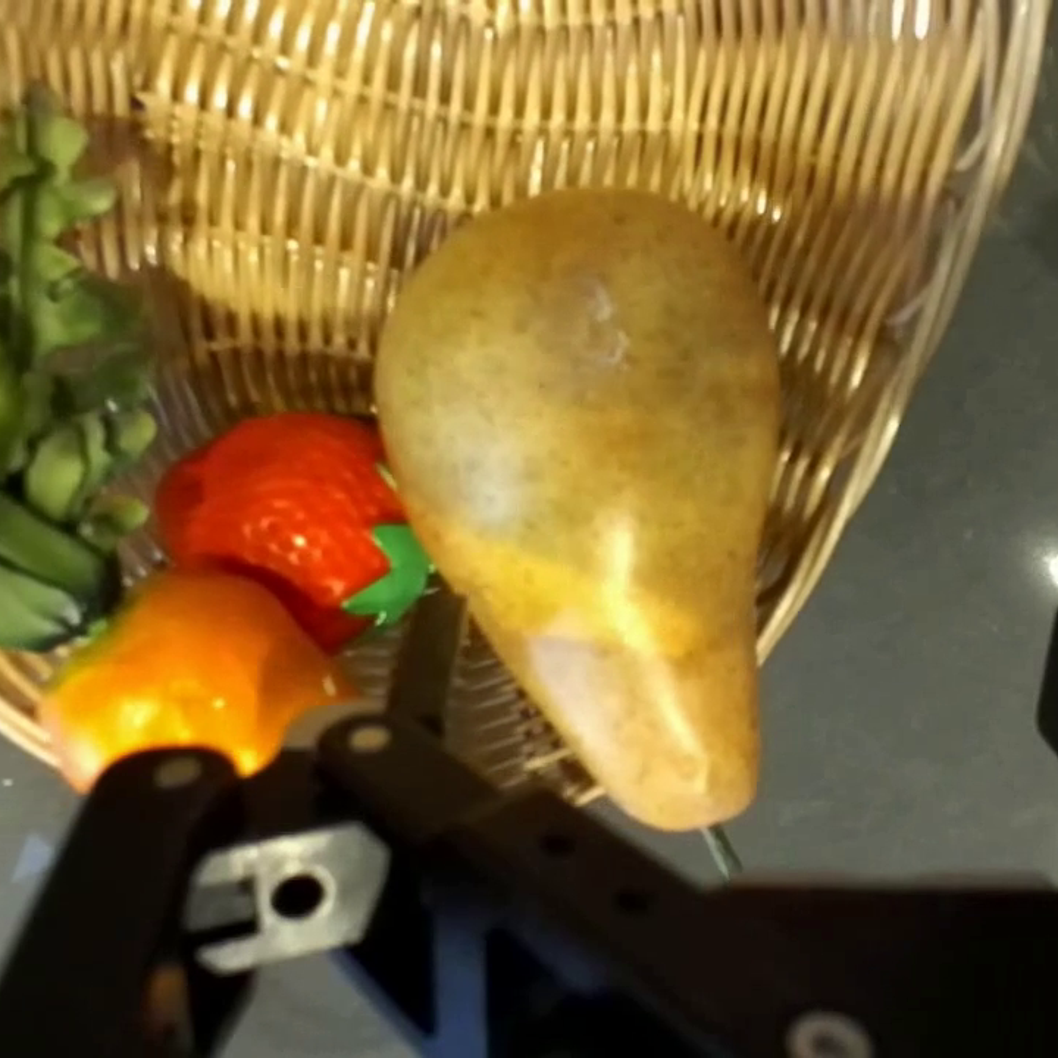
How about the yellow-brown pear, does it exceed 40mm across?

yep

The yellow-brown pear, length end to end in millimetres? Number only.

86

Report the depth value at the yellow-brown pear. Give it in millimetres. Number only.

144

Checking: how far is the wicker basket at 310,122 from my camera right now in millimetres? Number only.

185

